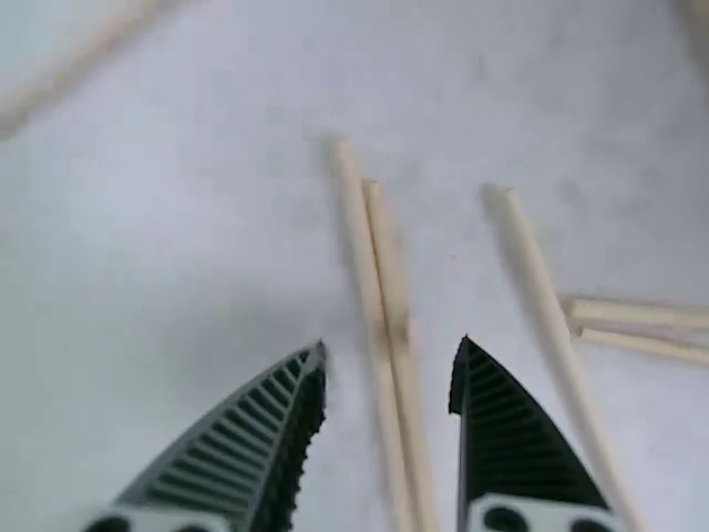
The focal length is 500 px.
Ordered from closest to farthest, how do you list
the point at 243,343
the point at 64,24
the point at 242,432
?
1. the point at 242,432
2. the point at 64,24
3. the point at 243,343

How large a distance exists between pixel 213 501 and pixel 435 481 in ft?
0.384

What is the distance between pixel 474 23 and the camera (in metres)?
0.120

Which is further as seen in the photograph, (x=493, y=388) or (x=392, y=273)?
(x=392, y=273)

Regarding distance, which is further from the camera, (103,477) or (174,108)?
(103,477)

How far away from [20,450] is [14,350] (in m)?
0.040

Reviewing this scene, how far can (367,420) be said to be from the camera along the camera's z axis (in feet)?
0.549

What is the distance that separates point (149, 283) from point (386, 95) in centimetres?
8.5

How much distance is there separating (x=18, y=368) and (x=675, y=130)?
0.657 feet

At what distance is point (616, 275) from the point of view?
148 mm

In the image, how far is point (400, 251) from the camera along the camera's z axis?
143 millimetres

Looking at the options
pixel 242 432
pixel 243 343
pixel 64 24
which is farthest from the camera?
pixel 243 343

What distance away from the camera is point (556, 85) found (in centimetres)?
12.6

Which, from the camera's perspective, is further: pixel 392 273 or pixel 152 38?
pixel 392 273

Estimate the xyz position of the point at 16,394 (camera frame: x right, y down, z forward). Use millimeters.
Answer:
(-107, 41, 158)

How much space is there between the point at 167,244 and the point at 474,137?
88mm

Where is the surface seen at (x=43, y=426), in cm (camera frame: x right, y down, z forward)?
(-10.2, 5.3, 16.3)

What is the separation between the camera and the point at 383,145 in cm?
13.1

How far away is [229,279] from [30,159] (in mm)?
59

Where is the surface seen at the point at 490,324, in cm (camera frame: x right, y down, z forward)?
(4.1, 1.8, 15.3)

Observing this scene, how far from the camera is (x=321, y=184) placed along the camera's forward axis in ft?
0.441

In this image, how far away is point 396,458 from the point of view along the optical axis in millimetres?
174

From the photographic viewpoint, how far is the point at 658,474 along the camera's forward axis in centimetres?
18.0
